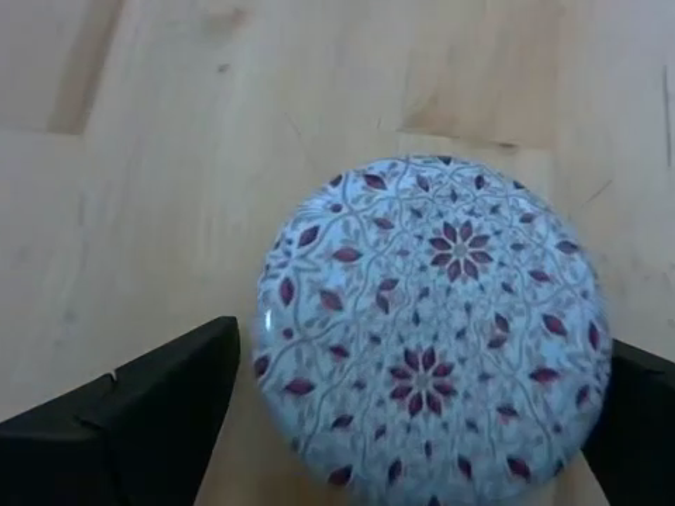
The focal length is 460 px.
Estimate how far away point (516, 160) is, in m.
0.149
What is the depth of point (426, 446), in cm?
7.5
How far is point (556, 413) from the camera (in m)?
0.076
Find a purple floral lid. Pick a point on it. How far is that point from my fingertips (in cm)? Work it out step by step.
Where the fingertips would meet: at (393, 337), depth ≈ 11.0 cm
Purple floral lid: at (433, 343), depth ≈ 7.9 cm
Ahead = object depth - fingertip depth = 7.9 - 11.0 = -3.1 cm
Right of the fingertips ≈ 0.4 cm
Down from the fingertips ≈ -0.4 cm
Distance = √(ahead² + right² + down²) = √((-3.1)² + 0.4² + (-0.4)²) = 3.2 cm
